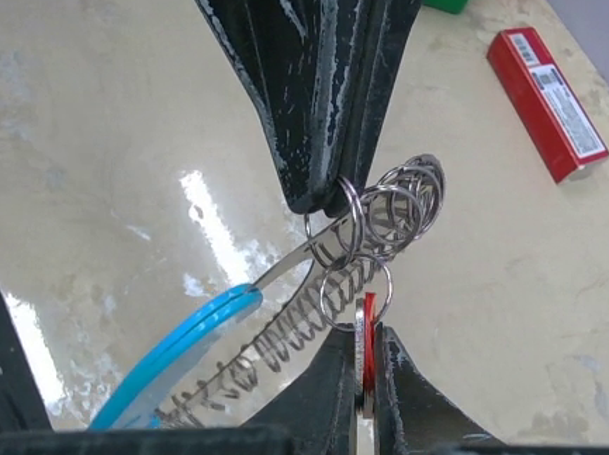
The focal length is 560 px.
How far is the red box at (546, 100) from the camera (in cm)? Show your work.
Real size ≈ 6.1 cm
Opposite edges: (521, 116), (569, 87)
Apparent size = √((569 − 521)² + (116 − 87)²) = 56 px
Depth = focal length × real size / apparent size = 560 × 6.1 / 56 = 61.0 cm
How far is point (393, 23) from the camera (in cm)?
11.8
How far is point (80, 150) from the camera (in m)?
0.509
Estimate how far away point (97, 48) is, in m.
0.551
